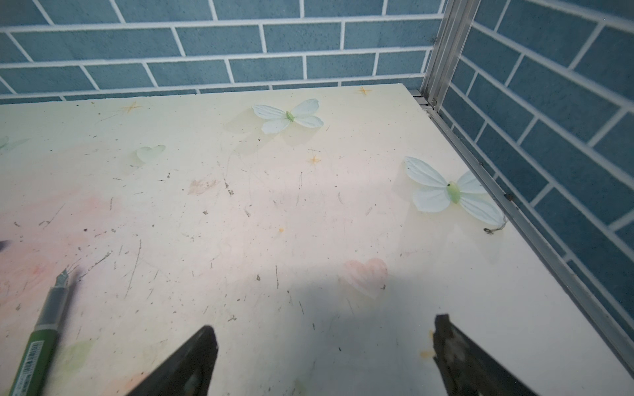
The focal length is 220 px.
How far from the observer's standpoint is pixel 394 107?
1.182ft

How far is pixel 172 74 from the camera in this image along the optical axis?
365 mm

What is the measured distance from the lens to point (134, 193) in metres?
0.240

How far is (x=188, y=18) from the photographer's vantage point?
0.318 m

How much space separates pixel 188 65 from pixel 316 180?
0.979 feet

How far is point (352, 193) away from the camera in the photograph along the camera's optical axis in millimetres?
243

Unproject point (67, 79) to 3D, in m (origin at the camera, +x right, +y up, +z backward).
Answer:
(-0.403, 0.190, -0.353)

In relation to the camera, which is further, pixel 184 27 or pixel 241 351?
pixel 184 27

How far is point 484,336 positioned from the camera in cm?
16.0

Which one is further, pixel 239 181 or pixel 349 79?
pixel 349 79

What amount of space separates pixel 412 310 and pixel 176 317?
0.582ft

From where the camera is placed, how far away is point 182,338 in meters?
0.157

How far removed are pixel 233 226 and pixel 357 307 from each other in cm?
13.2

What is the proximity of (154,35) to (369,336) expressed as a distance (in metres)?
0.459

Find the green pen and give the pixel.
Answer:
(37, 346)

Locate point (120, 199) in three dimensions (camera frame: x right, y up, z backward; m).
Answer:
(-0.214, 0.008, -0.235)

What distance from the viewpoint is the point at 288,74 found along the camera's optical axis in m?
0.386

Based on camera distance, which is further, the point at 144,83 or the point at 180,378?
the point at 144,83
